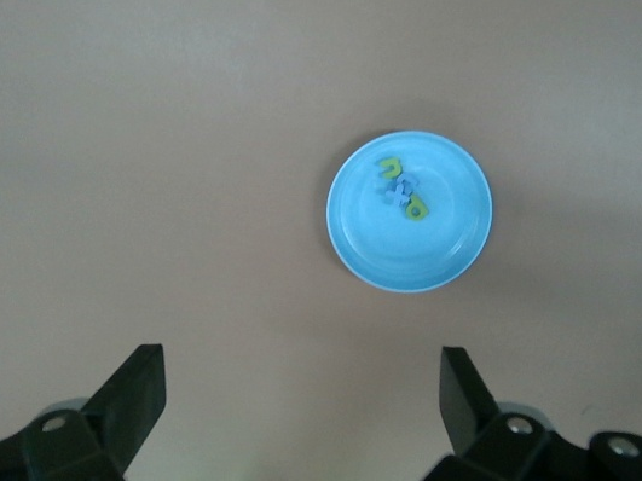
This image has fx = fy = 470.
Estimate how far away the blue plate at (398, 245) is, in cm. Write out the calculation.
Real size ≈ 19.8 cm
Opposite edges: (327, 212), (491, 212)
Size in pixels = 491 - 327 = 164 px
Depth = focal length · real size / size in pixels = 470 · 19.8 / 164 = 56.7 cm
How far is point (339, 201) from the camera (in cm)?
57.6
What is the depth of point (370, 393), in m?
0.64
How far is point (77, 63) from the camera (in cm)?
56.7
